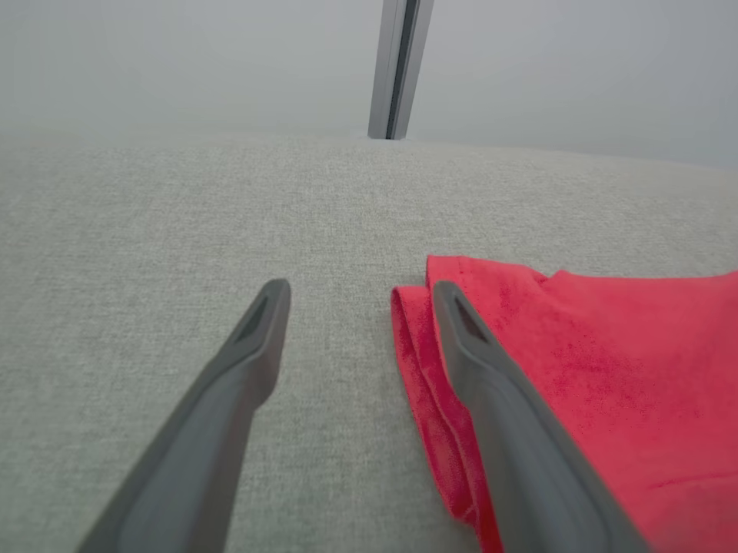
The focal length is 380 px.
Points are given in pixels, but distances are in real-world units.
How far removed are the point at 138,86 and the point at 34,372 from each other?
525 mm

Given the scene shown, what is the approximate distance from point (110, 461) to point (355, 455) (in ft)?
0.242

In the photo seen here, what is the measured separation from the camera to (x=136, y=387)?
0.422 feet

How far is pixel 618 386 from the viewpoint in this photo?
13.8 centimetres

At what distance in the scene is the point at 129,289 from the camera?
15.9cm

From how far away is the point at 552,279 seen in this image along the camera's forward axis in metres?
0.179

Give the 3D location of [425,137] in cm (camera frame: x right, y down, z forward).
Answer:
(9.3, -22.8, 60.9)

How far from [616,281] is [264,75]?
0.514 meters

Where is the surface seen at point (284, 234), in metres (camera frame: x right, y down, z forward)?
(-0.043, -0.022, 0.194)

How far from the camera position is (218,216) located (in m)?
0.201

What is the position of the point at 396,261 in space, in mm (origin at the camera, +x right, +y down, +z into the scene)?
(13, -7, 185)

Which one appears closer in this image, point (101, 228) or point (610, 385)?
point (610, 385)

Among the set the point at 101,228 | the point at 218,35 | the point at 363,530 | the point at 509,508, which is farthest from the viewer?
the point at 218,35

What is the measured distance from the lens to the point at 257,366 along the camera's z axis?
8.0 centimetres

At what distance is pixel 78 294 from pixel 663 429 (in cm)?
23.0

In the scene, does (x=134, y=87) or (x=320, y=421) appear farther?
(x=134, y=87)

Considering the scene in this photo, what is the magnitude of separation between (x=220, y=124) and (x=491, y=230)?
495 millimetres

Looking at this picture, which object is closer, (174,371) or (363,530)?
(363,530)

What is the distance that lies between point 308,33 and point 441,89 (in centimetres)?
20.8

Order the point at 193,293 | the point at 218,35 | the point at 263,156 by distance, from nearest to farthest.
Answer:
the point at 193,293 < the point at 263,156 < the point at 218,35

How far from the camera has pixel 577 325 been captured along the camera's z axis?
152 mm

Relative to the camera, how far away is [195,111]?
0.540 metres

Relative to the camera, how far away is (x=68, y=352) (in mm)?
135
